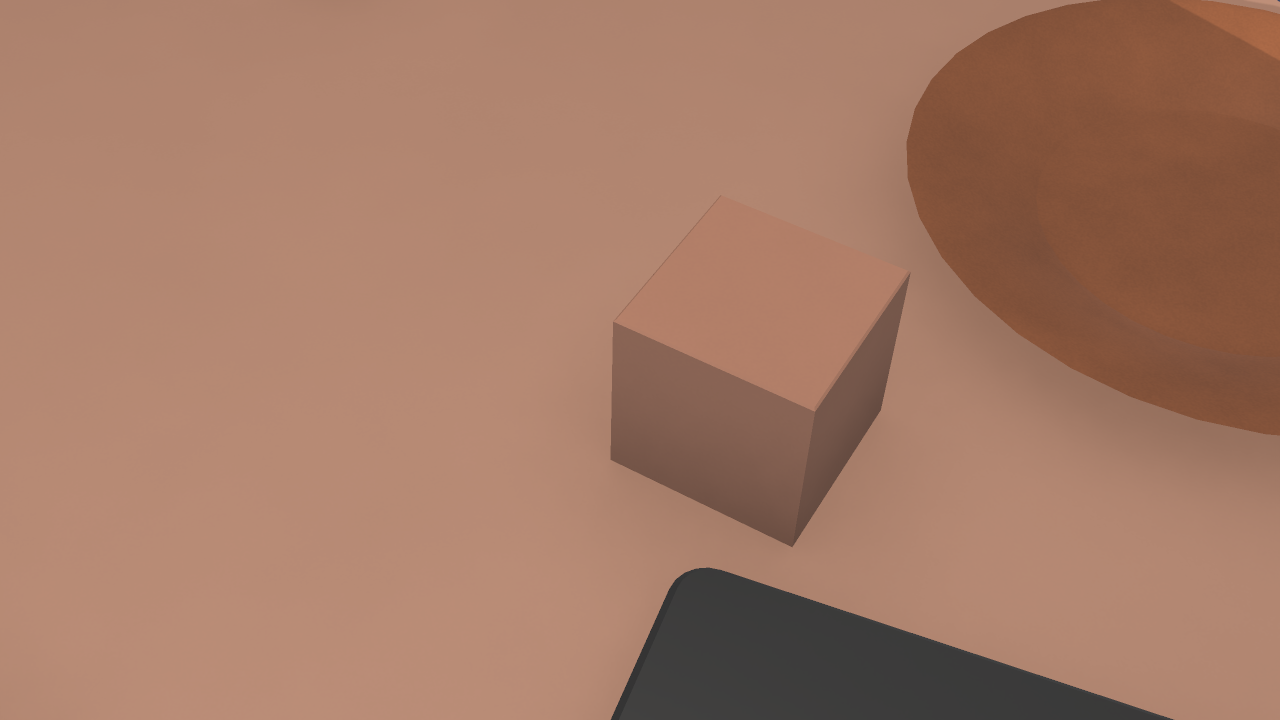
the block at <753, 366> range from camera (centimetres): 33.7
farthest of point <667, 446> and point <1145, 102>: point <1145, 102>
point <568, 114> depth estimate (centimetres): 47.6
point <1107, 72> observed depth (centimetres): 48.1
viewer distance to point <1247, 337> (centimetres): 41.2
straight-line distance the block at <753, 366> to point <1107, 72> (centimetres): 20.9
